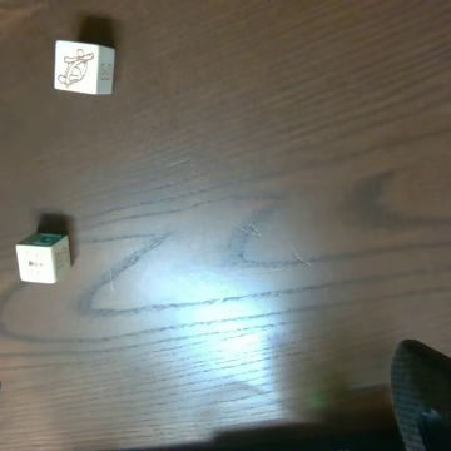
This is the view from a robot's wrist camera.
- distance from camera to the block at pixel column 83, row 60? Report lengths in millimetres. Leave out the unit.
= 256
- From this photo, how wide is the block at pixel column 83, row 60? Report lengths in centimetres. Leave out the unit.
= 3.7
